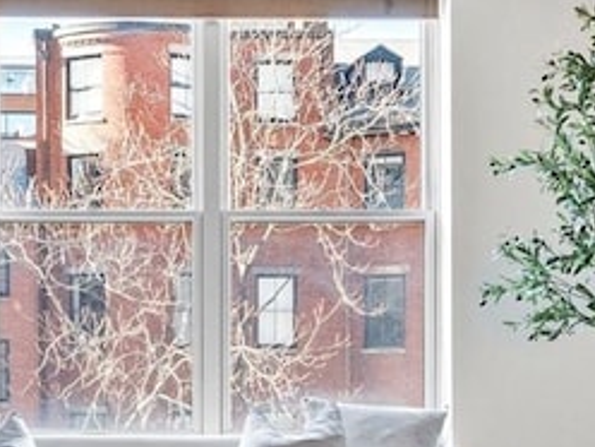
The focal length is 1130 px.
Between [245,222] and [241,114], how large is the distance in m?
0.44

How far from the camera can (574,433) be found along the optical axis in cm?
457

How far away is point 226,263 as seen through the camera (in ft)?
15.0

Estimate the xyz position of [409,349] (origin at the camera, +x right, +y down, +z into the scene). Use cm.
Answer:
(45, 51, 463)

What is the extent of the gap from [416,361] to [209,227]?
997 millimetres

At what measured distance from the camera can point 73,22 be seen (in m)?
4.58

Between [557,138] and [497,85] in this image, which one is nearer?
[557,138]

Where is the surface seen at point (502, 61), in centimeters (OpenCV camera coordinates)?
(80, -63, 468)

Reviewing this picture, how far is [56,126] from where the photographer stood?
455cm

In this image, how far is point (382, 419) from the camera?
13.5 feet

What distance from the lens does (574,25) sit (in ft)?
15.5

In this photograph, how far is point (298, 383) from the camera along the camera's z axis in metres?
4.56

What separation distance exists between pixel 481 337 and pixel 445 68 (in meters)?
1.09

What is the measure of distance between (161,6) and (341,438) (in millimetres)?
1868

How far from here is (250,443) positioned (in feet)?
13.2

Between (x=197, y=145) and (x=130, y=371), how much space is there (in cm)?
95

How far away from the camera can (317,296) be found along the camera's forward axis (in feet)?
15.1

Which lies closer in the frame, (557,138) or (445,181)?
(557,138)

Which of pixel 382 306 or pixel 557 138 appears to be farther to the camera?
pixel 382 306

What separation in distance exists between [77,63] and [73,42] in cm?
9

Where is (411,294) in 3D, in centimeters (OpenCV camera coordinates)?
(46, 29, 466)
